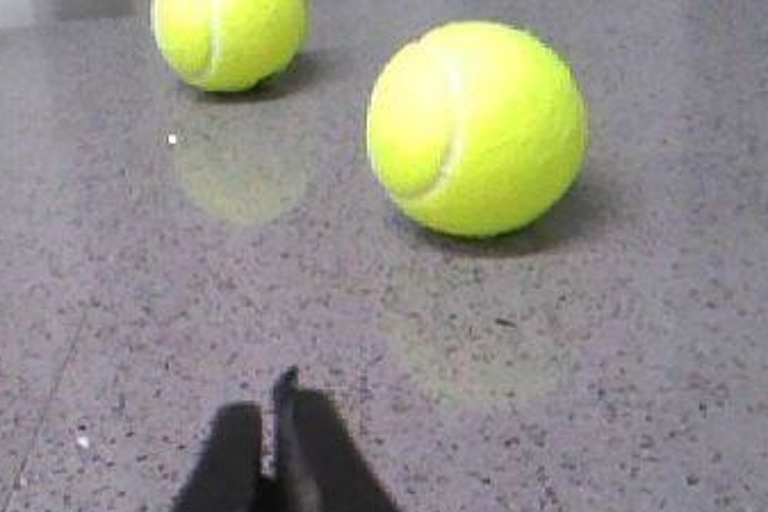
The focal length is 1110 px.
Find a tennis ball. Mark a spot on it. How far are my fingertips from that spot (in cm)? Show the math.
Where the fingertips would meet: at (277, 479), depth ≈ 11.7 cm
Tennis ball: at (477, 108), depth ≈ 32.3 cm
Forward = object depth − fingertip depth = 32.3 − 11.7 = 20.6 cm
Right of the fingertips ≈ 5.9 cm
Down from the fingertips ≈ -5.2 cm
Distance = √(forward² + right² + down²) = √(20.6² + 5.9² + (-5.2)²) = 22.1 cm
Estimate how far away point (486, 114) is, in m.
0.32
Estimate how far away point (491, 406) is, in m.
0.27
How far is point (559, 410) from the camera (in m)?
0.27
